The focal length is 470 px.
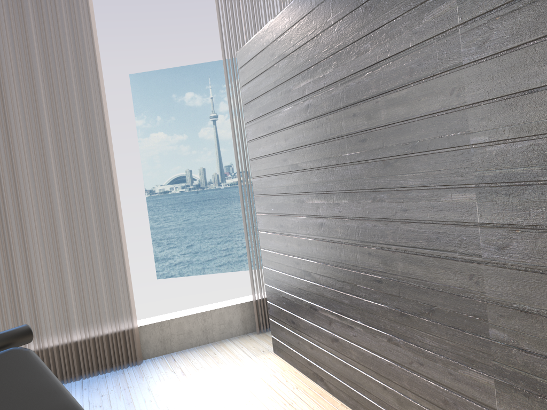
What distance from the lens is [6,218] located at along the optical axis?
10.3 feet

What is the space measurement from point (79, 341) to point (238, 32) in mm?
2614

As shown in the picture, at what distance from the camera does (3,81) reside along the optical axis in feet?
10.3

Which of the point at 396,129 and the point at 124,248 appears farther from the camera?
the point at 124,248

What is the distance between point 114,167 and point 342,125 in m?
1.93

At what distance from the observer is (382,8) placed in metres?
1.81

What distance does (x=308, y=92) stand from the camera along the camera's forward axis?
243cm

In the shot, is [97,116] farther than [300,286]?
Yes

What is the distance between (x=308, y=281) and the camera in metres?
2.73

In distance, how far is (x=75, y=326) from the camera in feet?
10.9

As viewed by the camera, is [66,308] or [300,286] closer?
[300,286]

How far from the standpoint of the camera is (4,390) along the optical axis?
5.63ft

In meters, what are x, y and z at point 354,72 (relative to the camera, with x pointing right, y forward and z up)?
(0.35, 2.04, 0.57)

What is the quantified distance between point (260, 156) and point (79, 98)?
1357 millimetres

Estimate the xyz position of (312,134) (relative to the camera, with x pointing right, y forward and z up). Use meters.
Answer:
(0.20, 2.45, 0.36)

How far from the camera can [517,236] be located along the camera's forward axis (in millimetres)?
1395

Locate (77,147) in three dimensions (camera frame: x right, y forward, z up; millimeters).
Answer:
(-1368, 3311, 401)

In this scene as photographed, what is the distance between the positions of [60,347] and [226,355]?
1146 millimetres

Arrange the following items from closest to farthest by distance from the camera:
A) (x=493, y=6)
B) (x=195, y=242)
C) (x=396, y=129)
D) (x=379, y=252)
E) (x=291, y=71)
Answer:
(x=493, y=6) → (x=396, y=129) → (x=379, y=252) → (x=291, y=71) → (x=195, y=242)

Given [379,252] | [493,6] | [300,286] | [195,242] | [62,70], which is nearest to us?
[493,6]

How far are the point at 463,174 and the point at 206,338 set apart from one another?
2.75 meters

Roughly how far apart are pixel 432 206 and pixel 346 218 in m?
0.60

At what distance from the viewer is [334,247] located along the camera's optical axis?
2.40m
